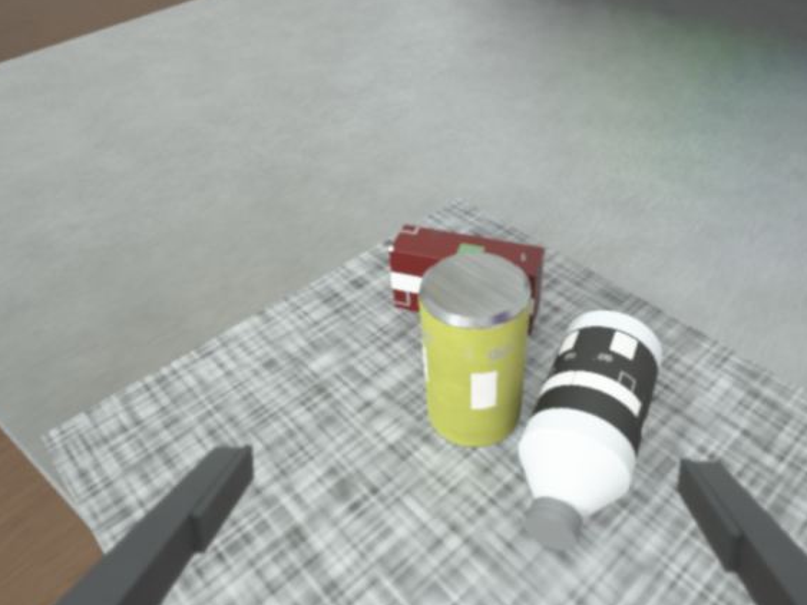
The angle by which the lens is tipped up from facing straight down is 47 deg.
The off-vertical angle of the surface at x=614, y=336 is 88 deg.
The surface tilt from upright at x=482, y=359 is 0 deg.
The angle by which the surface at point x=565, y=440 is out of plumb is 53 deg.
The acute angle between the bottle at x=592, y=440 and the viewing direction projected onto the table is 31 deg.
